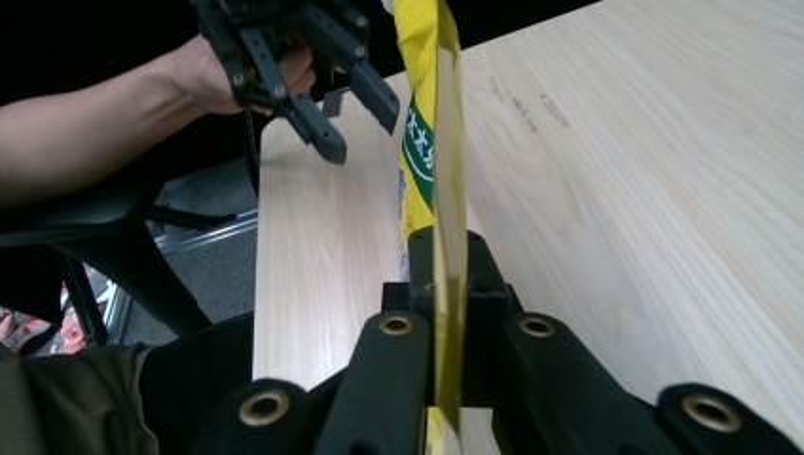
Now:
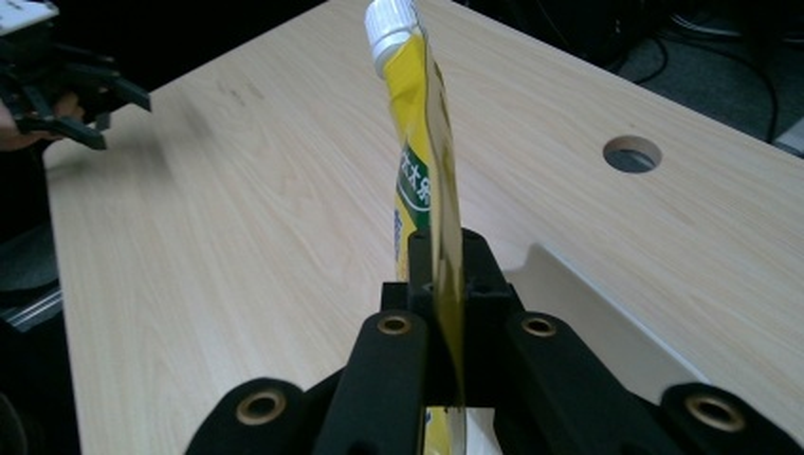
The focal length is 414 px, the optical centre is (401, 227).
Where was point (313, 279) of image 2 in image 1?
out of view
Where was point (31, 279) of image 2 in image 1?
[212, 204]
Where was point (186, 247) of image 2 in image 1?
hidden
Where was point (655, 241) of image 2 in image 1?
out of view
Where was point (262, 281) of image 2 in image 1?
out of view
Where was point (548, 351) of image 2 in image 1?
on the gripper
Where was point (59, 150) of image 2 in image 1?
[279, 135]
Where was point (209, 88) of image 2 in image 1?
[478, 85]
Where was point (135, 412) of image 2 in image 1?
out of view
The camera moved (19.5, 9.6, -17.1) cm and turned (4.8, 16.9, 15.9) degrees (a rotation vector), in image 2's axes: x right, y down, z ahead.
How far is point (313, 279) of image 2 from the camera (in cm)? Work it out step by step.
Match in image 1: out of view, so can't triangulate
Estimated depth ≈ 36.4 cm
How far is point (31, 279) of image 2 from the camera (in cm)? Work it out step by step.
Match in image 1: (212, 204)
Lens distortion: small
Without the rotation = (212, 204) rotated by (-4.8, -16.9, -15.9) degrees = (42, 321)
Parallax in y = 321 - 279 = 42 px
Pixels from centre = 321 - 227 = 94 px
Depth = (focal length × move down - pixels from centre × move ahead) / parallax = (414 × 9.6 - 94 × (-17.1)) / 42 = (3974.4 - (-1607.4)) / 42 = 5581.8 / 42 = 132.9 cm
